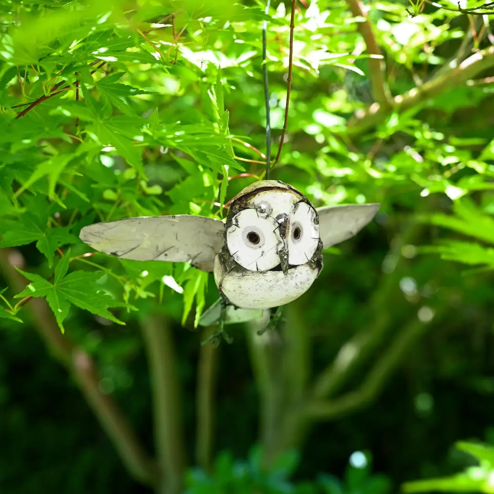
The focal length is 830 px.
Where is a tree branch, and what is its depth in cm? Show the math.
Location: (375, 327)
Edges: (328, 396), (420, 224)
Apparent size = sqrt((420 - 328)^2 + (396 - 224)^2) = 195 px
Real size: about 54.6 cm
Distance = focal length * real size / apparent size = 830 * 54.6 / 195 = 232.4 cm
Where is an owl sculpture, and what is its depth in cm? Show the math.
Location: (243, 242)
Edges: (85, 242), (374, 215)
Apparent size = sqrt((374 - 85)^2 + (242 - 215)^2) = 290 px
Real size: about 31.2 cm
Distance = focal length * real size / apparent size = 830 * 31.2 / 290 = 89.3 cm
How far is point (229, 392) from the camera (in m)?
3.42
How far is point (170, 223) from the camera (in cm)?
90.9
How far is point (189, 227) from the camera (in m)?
0.92
